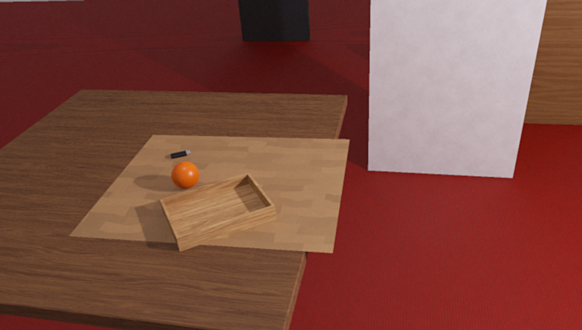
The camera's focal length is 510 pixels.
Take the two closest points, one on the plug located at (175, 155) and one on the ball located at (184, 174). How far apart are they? 10cm.
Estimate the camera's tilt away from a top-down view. 59 deg.
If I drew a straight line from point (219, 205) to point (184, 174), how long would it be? 10cm.
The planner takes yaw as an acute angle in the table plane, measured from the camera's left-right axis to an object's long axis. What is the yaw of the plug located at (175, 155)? 18 deg.
